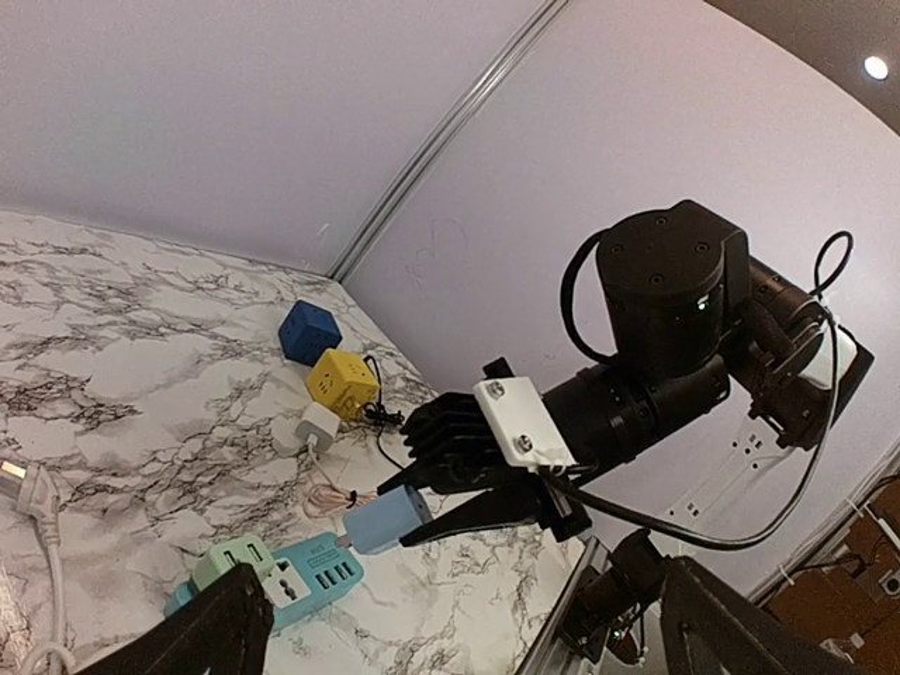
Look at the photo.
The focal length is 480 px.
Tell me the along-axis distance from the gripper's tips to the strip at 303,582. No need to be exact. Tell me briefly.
About 14 cm.
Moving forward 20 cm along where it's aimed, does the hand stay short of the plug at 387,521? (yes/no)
no
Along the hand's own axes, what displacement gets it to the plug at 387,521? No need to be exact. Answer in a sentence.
It's 4 cm left, 11 cm down and 13 cm forward in the gripper's frame.
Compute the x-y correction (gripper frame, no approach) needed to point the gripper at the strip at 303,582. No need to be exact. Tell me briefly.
The gripper should go 11 cm left and 19 cm down.
